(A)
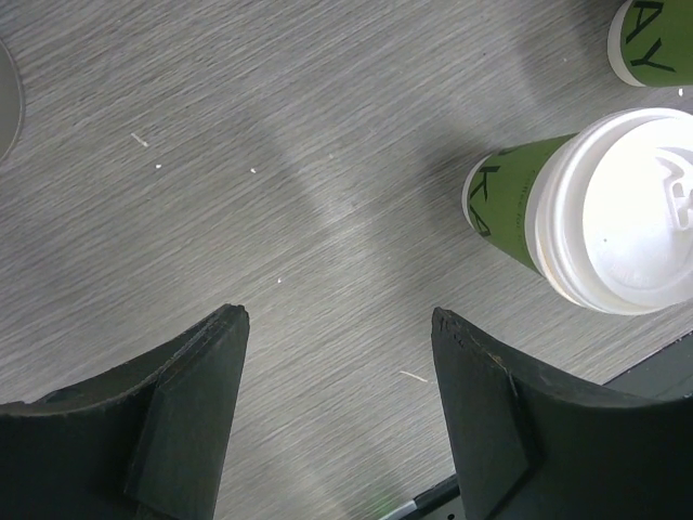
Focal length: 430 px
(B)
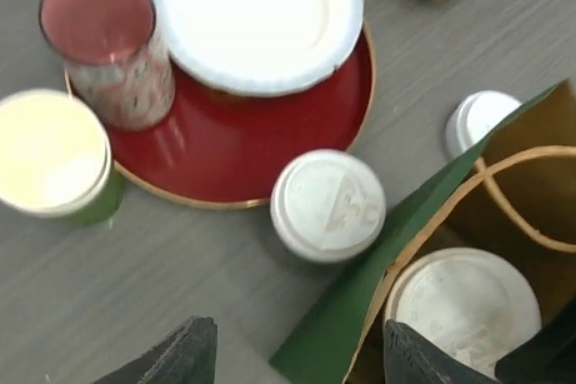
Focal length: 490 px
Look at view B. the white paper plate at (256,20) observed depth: 19.4 inches.
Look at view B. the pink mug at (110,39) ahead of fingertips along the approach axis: 11.3 inches.
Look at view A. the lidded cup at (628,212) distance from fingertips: 5.1 inches.
